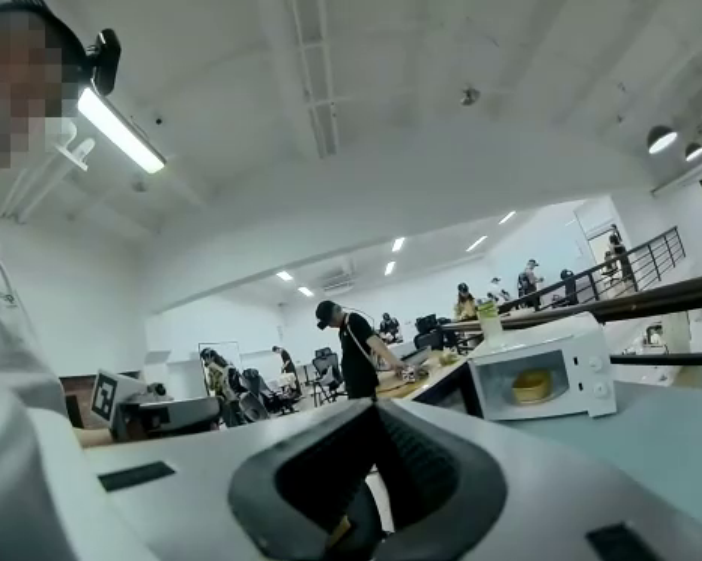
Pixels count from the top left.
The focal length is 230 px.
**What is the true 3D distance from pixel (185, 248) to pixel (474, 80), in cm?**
403.0

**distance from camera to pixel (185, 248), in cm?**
248.7

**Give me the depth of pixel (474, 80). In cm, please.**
195.8

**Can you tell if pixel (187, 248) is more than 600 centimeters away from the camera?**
No

